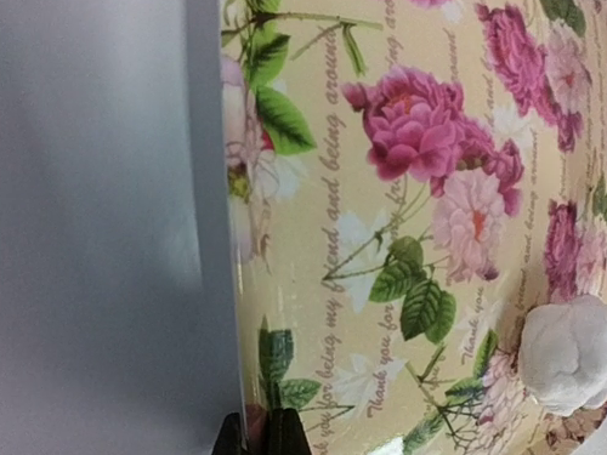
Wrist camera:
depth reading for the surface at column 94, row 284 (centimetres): 7
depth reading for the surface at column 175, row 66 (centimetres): 7
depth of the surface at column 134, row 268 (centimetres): 8
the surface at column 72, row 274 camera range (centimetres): 7
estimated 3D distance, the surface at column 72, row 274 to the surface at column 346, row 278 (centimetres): 6
